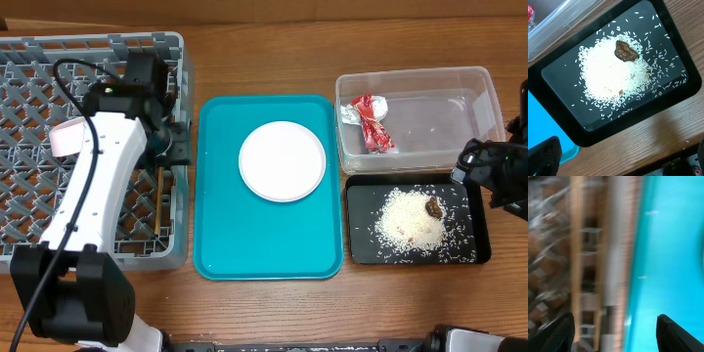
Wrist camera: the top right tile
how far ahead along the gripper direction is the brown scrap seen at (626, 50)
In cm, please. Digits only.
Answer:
21.3
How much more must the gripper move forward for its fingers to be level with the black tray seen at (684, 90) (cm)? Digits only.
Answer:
19.8
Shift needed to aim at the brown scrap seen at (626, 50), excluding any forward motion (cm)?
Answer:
left 0.6 / up 1.3
